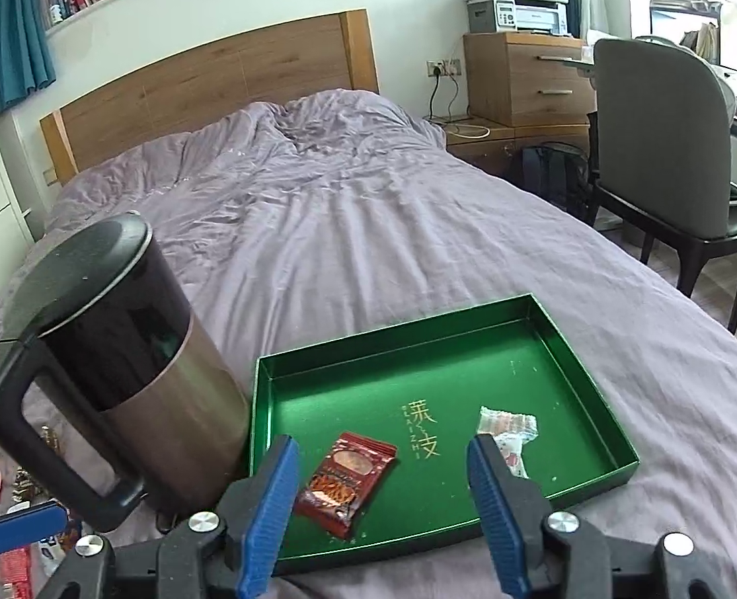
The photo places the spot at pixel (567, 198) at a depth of 143 centimetres.
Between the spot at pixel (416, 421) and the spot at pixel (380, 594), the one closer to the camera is the spot at pixel (380, 594).
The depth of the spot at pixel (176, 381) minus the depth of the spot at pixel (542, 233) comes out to -30 centimetres.
